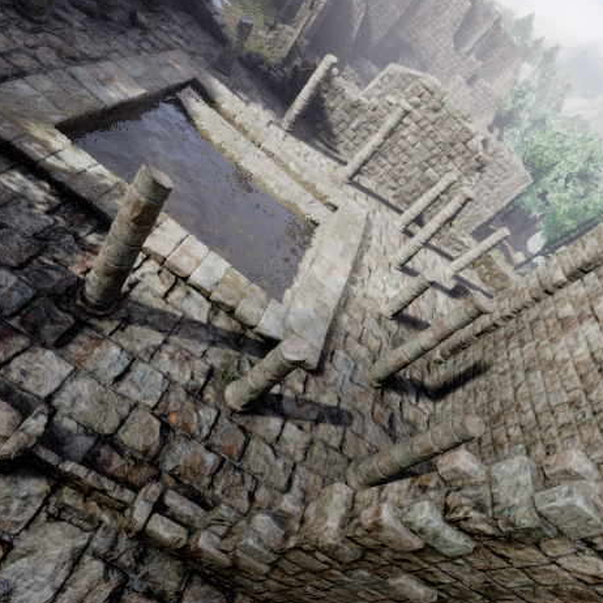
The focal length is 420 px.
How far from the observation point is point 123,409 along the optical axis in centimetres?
731

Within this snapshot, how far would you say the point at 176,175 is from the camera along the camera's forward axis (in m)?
12.8

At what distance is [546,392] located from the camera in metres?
10.4

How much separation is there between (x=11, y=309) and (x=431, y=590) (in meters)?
7.79

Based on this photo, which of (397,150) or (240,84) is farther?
(397,150)

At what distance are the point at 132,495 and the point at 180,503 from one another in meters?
0.74

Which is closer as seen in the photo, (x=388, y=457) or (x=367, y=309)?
(x=388, y=457)

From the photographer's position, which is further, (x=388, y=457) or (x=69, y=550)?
(x=388, y=457)

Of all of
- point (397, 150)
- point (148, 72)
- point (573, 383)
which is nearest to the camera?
point (573, 383)

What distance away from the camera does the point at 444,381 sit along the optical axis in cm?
1425

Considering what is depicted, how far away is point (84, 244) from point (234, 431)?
500cm

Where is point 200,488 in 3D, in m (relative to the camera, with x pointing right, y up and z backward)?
(-1.83, -3.40, -7.28)

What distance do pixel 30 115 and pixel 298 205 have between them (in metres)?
8.88

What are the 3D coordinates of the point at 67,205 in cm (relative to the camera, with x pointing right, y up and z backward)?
(-508, 203, -935)

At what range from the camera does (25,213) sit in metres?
8.58

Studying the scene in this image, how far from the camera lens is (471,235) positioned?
34.8 m

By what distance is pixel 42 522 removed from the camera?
5656 millimetres

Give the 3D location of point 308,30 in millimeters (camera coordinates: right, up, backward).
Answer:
(571, 20360, -33822)

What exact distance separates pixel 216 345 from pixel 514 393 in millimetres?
8116

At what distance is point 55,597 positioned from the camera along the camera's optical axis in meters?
5.25

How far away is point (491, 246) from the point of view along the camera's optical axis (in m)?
19.8

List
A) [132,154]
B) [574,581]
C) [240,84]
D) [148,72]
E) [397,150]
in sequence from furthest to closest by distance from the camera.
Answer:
[397,150] > [240,84] > [148,72] > [132,154] > [574,581]

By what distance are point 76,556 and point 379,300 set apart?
11.9m
